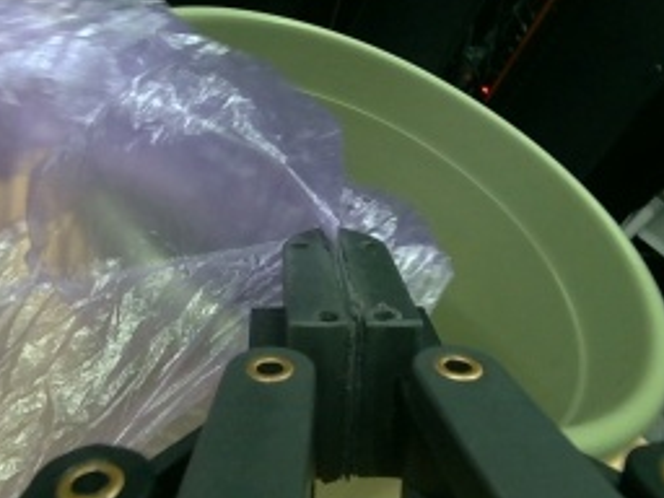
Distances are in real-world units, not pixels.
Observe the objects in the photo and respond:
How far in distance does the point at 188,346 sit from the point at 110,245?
0.139 ft

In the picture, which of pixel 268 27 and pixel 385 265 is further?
pixel 268 27

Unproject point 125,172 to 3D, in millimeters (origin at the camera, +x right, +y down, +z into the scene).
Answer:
(-58, -22, 153)

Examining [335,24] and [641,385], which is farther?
[335,24]

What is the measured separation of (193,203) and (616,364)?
150 mm

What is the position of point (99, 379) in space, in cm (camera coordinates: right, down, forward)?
(-5.3, 3.0, 12.4)

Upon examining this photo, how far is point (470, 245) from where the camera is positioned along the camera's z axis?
0.283 metres

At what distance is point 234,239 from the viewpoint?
6.24 inches

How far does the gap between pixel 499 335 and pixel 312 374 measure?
0.209 metres

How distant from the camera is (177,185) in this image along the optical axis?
0.512ft

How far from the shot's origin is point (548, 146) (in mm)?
1815

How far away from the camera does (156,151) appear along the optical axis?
0.156 metres

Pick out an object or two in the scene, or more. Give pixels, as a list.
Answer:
- film [19, 180]

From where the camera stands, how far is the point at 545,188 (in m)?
0.261

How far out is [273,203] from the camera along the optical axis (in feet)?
0.516

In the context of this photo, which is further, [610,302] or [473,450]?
[610,302]

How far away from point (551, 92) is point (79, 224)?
6.233 ft

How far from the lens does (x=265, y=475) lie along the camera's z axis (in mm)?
54
